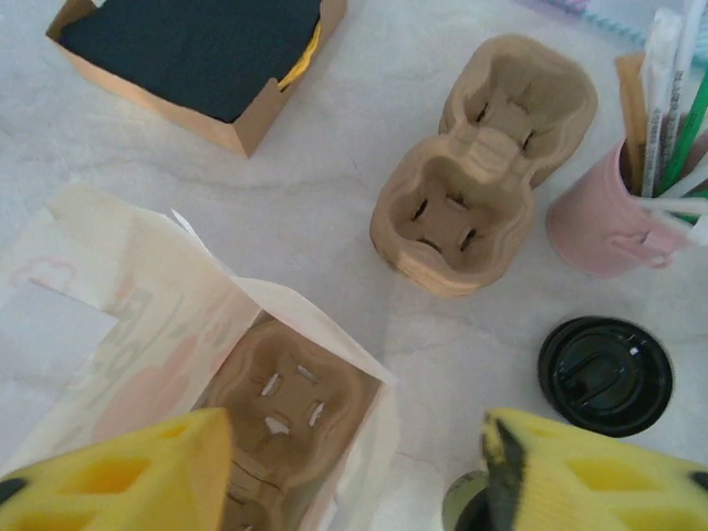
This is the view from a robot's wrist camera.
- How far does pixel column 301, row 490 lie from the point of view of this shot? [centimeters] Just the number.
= 31.0
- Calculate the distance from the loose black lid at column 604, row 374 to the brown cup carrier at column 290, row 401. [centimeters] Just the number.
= 25.4
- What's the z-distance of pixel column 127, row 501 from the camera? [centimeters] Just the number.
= 5.8
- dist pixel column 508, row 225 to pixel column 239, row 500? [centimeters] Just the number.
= 28.2
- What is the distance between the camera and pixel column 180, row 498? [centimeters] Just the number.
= 6.9
